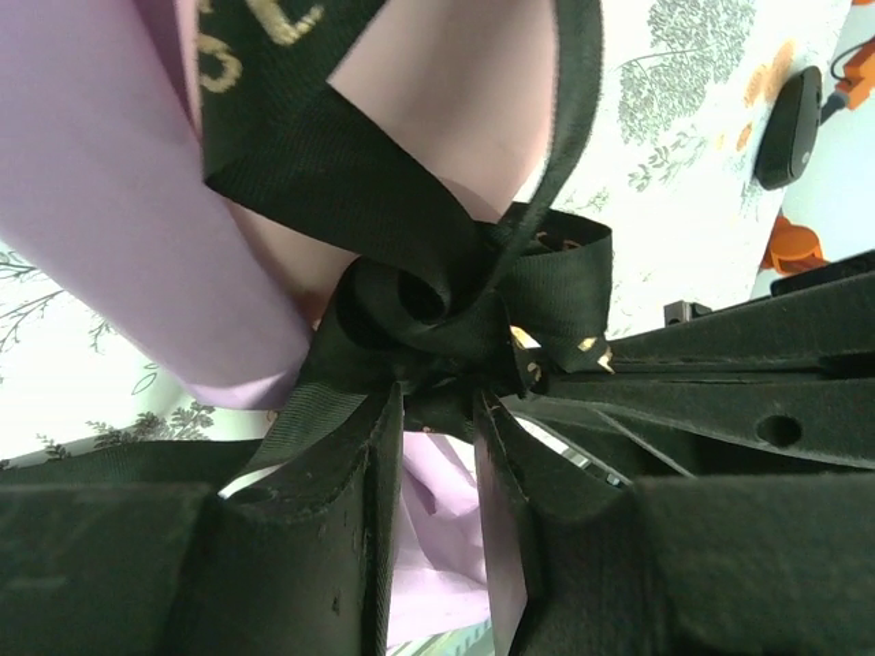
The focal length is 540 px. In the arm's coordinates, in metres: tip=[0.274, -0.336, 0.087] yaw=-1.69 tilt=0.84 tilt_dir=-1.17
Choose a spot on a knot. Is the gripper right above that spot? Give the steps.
Knot: pixel (424, 308)
Spot straight below the gripper: (436, 396)
Gap right in the image ≈ -0.006 m
Gap up in the image ≈ 0.031 m
Image right, in the arm's axes = (cos(yaw), sin(yaw)) = (cos(-1.69), sin(-1.69)) = (-0.119, -0.993)
Image up, in the arm's axes = (-sin(yaw), cos(yaw)) = (0.993, -0.119)
Move = gap right × image right + gap up × image up = -0.006 × (-0.119, -0.993) + 0.031 × (0.993, -0.119) = (0.031, 0.002) m
Goal = tip + move = (0.274, -0.336) + (0.031, 0.002) = (0.305, -0.334) m
Distance to move = √(0.031² + 0.002²) = 0.031 m
Lined up (within 0.02 m)? 0.031 ≥ 0.02, so no
